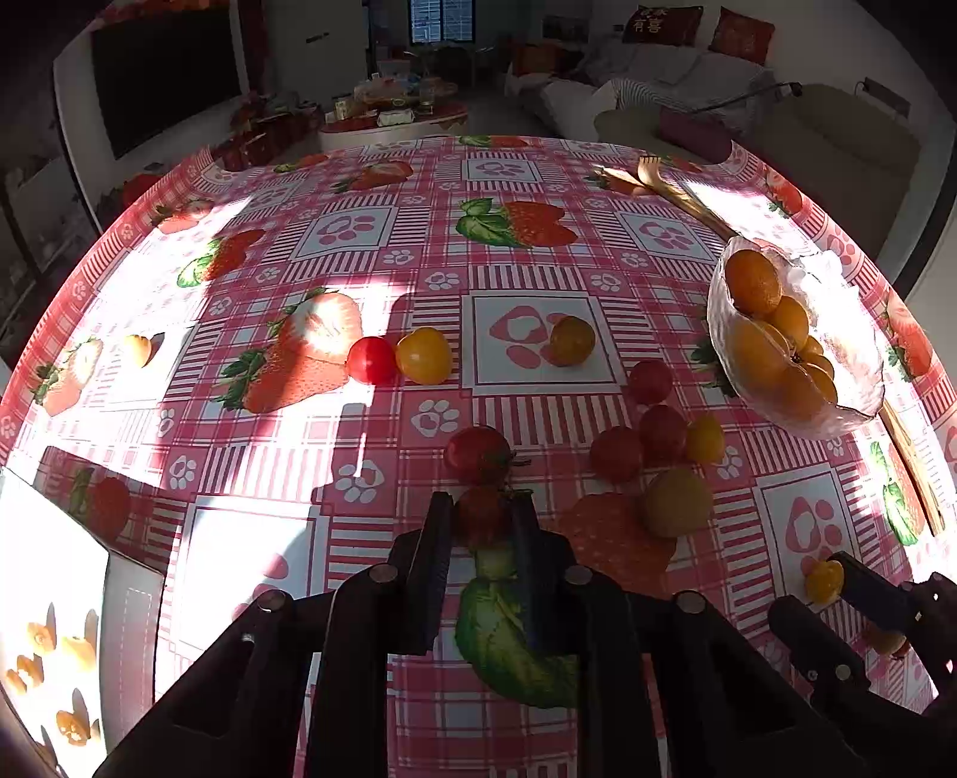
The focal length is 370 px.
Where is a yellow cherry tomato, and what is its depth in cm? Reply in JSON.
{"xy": [423, 355], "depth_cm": 14.6}
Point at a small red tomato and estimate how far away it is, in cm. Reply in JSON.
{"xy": [370, 363], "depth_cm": 14.8}
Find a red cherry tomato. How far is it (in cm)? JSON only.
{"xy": [479, 455], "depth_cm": 12.3}
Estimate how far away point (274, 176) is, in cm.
34.3
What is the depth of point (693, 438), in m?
0.128
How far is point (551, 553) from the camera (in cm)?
8.7
